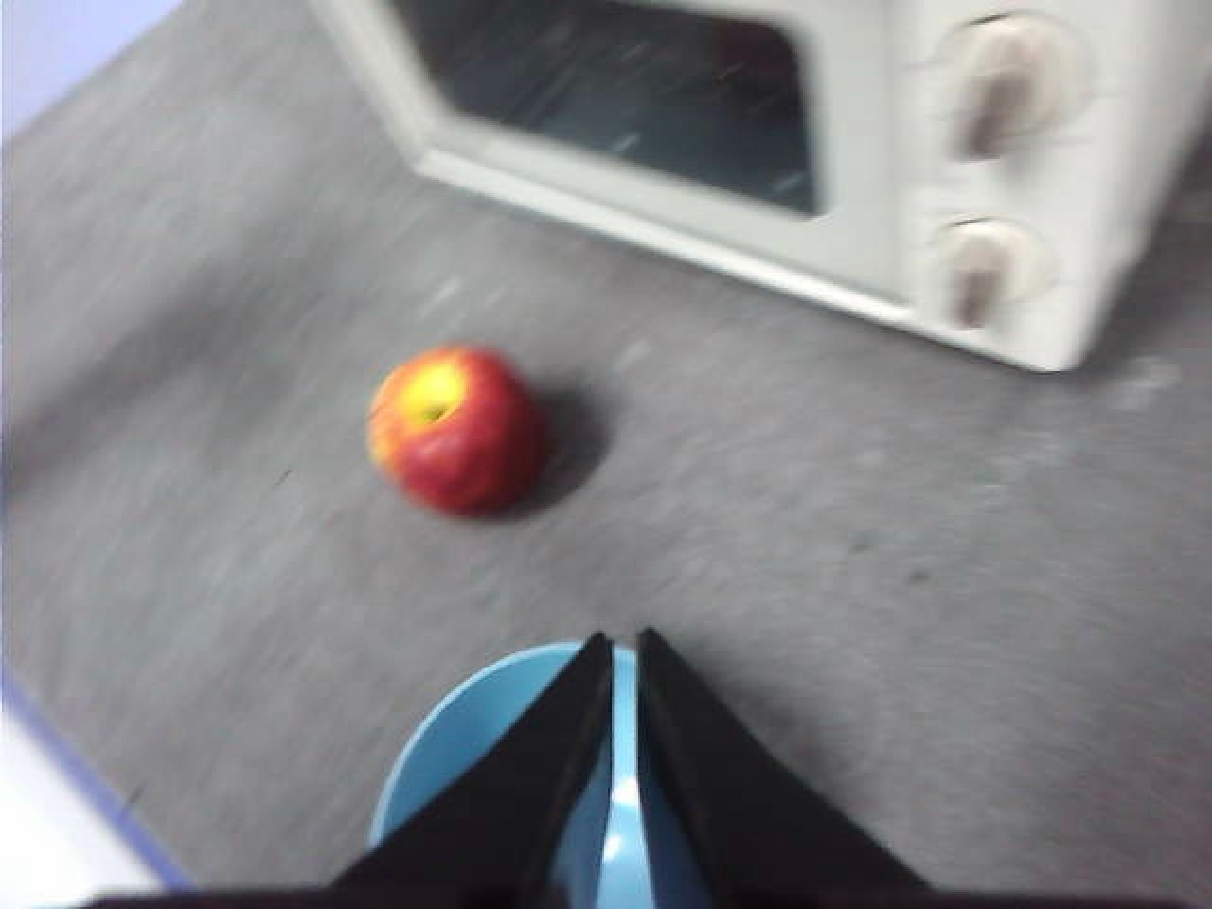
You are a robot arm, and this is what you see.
- Determine the 3D coordinates of the apple in the camera frame, defined as x forward, y right, z up, and express them in mm.
= (342, -66, 7)
